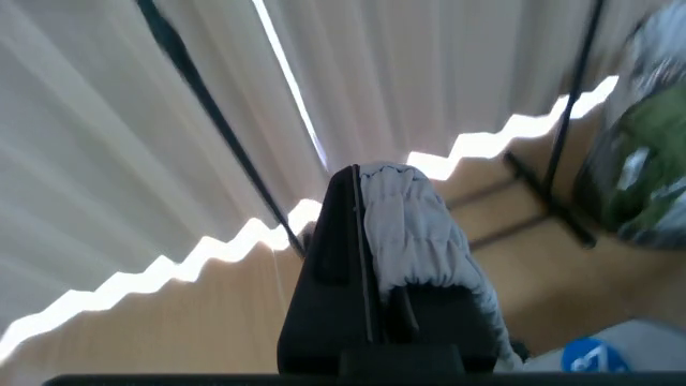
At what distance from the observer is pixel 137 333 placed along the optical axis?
1106mm

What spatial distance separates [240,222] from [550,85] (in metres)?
1.133

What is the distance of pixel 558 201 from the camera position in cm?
100.9

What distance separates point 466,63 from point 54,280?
1475 millimetres

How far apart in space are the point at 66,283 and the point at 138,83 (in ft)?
2.672

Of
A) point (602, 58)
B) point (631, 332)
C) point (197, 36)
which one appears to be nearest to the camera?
point (631, 332)

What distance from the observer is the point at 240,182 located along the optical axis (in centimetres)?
104.7

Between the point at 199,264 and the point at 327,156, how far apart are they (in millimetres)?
602

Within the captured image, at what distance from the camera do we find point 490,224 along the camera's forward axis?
1050 millimetres

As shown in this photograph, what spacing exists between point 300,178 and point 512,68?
0.729 meters

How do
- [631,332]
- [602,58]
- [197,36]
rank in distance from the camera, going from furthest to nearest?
[602,58] → [197,36] → [631,332]

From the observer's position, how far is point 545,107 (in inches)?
47.00

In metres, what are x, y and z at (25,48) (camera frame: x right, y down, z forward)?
(-0.624, -0.292, 0.688)

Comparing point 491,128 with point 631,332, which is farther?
point 491,128

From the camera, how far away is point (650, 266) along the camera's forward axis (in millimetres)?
882

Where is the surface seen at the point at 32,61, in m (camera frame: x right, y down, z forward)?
(-0.630, -0.276, 0.711)

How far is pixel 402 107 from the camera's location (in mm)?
1032

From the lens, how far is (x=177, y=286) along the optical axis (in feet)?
3.870

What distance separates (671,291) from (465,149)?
0.661m

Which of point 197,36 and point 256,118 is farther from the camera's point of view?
point 256,118

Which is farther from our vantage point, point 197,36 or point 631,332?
point 197,36

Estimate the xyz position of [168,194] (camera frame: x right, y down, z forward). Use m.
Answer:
(-0.506, -0.002, 1.033)

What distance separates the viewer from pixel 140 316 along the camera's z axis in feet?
3.747
